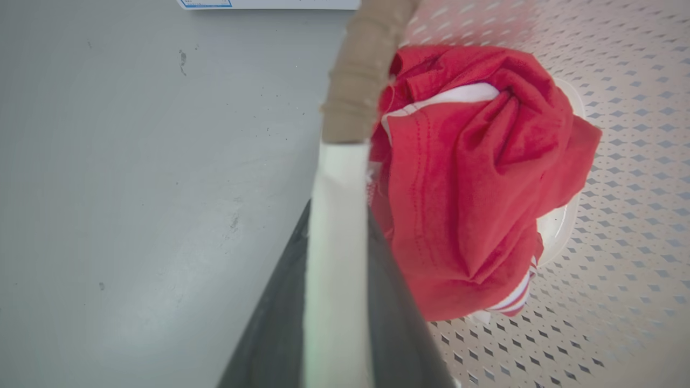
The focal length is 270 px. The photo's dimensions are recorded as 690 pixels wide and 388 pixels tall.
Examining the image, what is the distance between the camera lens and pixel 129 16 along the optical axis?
43.3cm

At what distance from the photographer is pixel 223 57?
0.454 meters

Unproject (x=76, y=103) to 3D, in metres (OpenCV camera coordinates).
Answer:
(-0.456, -0.139, 0.428)

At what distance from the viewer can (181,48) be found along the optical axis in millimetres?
447

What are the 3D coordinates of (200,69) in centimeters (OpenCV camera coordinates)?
(-24.7, -20.1, 45.1)

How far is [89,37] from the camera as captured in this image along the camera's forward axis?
426 millimetres

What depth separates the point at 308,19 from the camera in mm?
470

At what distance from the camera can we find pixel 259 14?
1.491 ft

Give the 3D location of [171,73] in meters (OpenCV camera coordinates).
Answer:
(-0.295, -0.192, 0.445)

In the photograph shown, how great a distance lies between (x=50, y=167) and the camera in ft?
1.359

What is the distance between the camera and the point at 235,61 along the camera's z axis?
0.454 metres

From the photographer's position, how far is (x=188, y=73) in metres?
0.446
